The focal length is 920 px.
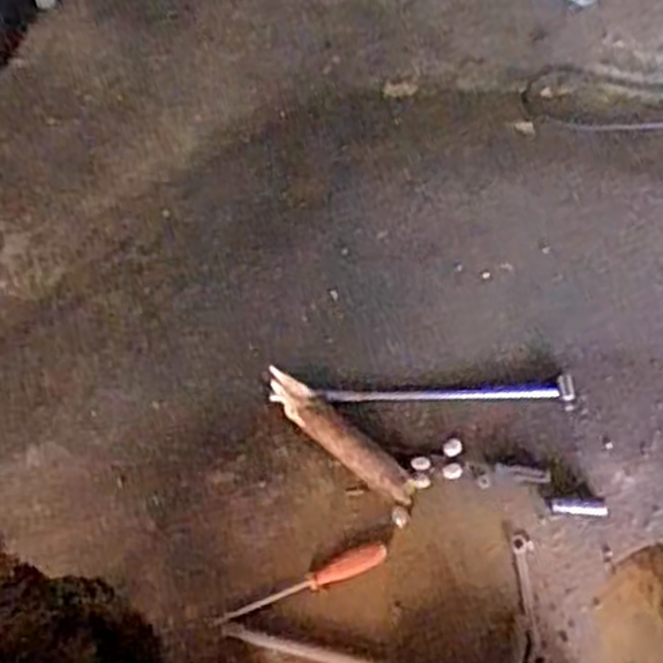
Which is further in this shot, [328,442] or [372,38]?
[372,38]

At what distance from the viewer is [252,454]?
152.8cm

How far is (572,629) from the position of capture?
1381 millimetres

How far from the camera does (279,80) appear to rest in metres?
2.10

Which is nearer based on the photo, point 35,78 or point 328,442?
point 328,442

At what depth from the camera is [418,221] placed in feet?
5.71

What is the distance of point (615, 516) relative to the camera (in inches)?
57.38

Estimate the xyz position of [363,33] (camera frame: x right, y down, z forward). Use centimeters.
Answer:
(7.0, -66.5, 201.7)

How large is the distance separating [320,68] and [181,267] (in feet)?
1.92

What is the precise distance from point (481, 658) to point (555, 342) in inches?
22.62

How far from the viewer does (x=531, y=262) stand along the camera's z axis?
170.4 cm

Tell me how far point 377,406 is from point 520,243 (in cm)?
44.9

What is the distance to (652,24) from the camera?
2075mm

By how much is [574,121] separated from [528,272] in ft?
1.56

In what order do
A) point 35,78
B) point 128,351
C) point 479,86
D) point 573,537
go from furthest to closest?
point 479,86
point 35,78
point 128,351
point 573,537

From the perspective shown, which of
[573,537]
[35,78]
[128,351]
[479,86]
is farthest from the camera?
[479,86]

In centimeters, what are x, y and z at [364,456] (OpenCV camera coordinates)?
(5.3, 20.0, 149.0)

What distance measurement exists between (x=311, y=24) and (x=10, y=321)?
0.85 metres

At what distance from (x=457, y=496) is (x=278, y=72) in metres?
1.11

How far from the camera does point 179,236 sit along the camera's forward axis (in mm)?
1832

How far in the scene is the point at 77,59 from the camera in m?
2.00

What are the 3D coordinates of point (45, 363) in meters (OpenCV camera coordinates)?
(-0.499, 0.054, 1.625)

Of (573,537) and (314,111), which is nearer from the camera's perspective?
(573,537)
